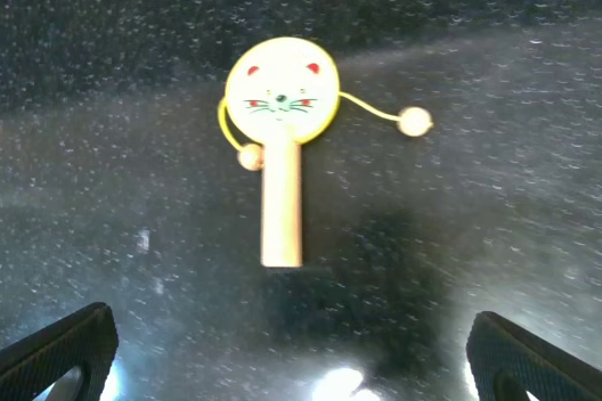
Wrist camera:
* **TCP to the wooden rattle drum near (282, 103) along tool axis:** 8.8 centimetres
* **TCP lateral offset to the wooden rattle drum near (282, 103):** left 0.6 centimetres
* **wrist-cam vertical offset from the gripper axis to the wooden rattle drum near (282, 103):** up 3.4 centimetres
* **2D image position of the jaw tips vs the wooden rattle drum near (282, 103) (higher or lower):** lower
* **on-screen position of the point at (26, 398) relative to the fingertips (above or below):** below
